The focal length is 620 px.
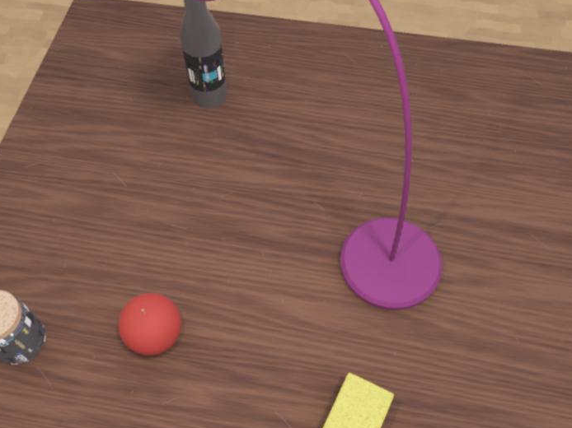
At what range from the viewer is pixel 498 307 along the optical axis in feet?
2.776

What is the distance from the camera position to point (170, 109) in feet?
3.375

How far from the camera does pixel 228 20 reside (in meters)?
1.137

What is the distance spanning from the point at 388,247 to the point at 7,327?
502 mm

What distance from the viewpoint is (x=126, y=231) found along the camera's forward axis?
0.909m

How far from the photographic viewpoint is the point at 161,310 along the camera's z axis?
771mm

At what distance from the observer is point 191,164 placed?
0.971 meters

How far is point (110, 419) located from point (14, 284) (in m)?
0.246

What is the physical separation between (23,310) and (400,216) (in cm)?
47.8

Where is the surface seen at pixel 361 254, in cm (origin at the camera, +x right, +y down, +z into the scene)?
(10.5, 5.7, 86.8)

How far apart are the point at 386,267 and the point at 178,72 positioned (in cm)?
50.0

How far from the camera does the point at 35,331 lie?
785 millimetres

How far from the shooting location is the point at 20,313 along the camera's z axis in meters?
0.748

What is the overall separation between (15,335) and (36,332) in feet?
0.152

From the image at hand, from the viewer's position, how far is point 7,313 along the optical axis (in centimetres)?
73.9

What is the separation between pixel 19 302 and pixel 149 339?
0.553 ft

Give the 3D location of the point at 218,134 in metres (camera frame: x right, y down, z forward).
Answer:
(-0.108, -0.128, 1.002)

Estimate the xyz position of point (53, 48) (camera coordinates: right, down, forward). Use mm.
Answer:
(-412, -293, 1102)
